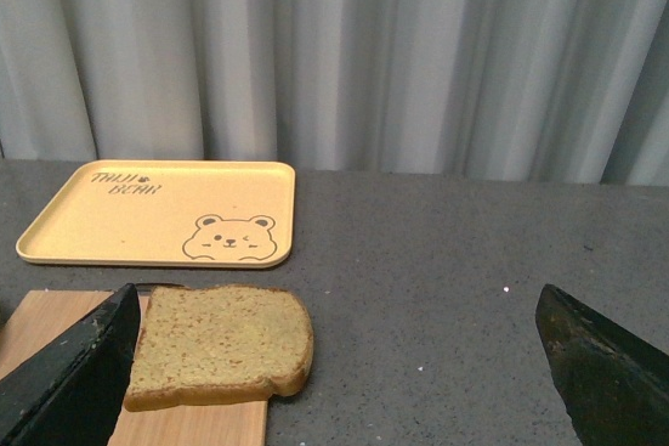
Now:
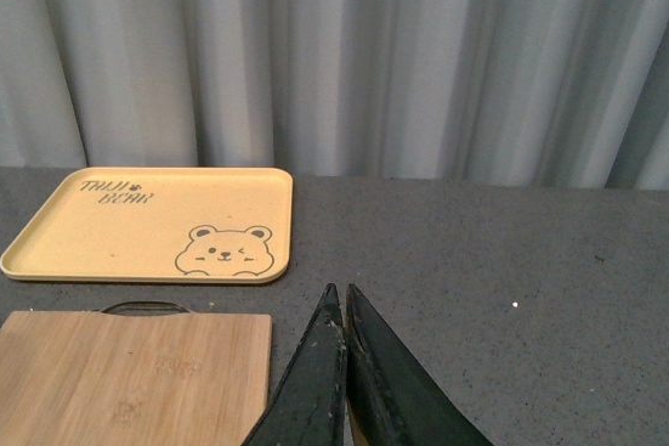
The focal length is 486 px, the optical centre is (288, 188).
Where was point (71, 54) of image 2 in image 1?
[83, 50]
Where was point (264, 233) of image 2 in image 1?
[267, 222]
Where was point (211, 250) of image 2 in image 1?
[217, 238]
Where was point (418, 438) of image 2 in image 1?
on the gripper
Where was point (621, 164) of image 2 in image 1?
[612, 161]
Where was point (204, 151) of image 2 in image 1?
[210, 145]
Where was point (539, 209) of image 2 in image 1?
[532, 202]
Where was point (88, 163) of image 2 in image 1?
[98, 156]
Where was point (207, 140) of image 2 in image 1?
[213, 134]
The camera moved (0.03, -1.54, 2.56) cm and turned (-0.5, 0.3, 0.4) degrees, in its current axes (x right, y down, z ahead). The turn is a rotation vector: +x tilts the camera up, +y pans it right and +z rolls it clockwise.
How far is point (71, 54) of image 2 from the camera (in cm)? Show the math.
Same point in image 1: (83, 50)
Lens distortion: small
With the camera's turn undone = (83, 50) rotated by (0.5, -0.3, -0.4) degrees = (78, 47)
Parallax in x = 78 - 71 = 7 px, too small to triangulate
Depth ≈ 63.6 cm
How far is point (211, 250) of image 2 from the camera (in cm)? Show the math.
Same point in image 1: (217, 238)
Lens distortion: small
With the camera's turn undone = (217, 238) rotated by (0.5, -0.3, -0.4) degrees = (215, 234)
Parallax in y = 234 - 250 = -16 px
Pixels from centre = 234 - 188 = 46 px
Depth = (focal length × move down - pixels from centre × move ahead) / parallax = (486 × (-1.54) - 46 × 2.56) / (-16) = (-748.44 - 117.76) / (-16) = -866.2 / (-16) = 54.1 cm
